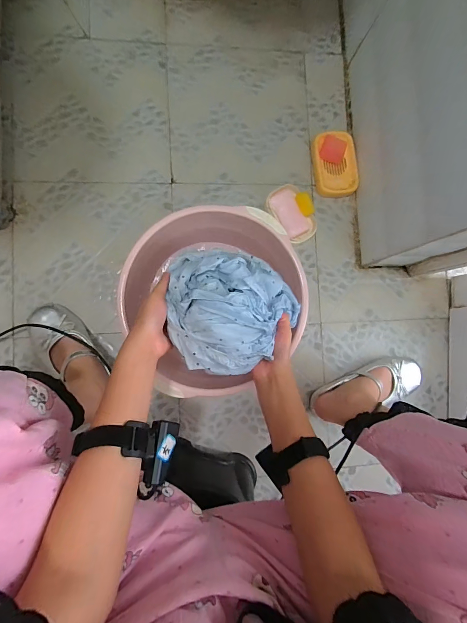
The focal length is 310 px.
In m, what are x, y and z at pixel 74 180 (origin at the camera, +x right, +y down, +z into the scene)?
(-0.311, -0.256, 0.611)

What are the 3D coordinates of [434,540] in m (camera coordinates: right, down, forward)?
(0.180, 0.206, 0.281)

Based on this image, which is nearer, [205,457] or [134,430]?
[134,430]

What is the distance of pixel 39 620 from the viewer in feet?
0.662

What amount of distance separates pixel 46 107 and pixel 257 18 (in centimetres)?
47.1

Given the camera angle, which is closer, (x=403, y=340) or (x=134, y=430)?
(x=134, y=430)

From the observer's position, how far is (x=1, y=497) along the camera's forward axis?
243mm

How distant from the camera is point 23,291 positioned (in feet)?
1.943

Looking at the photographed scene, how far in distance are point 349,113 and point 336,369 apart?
1.826 feet

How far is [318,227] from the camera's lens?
66.9cm

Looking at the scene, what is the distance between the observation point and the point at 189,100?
67.0 centimetres

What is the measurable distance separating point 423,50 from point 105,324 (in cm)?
69.5

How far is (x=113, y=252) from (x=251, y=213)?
289mm

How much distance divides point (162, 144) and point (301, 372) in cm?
54.8

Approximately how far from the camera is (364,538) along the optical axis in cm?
30.6

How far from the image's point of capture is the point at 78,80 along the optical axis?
62.1 centimetres

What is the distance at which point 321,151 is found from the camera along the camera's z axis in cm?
66.5

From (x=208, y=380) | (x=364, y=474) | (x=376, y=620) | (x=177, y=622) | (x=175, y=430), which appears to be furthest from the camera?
(x=364, y=474)

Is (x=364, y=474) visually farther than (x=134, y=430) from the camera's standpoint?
Yes

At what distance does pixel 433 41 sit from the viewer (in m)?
0.452

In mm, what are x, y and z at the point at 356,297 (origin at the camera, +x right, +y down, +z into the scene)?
(264, -31, 672)

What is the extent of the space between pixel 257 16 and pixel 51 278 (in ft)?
2.253

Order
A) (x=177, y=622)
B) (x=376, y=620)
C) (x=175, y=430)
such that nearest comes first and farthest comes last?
1. (x=376, y=620)
2. (x=177, y=622)
3. (x=175, y=430)
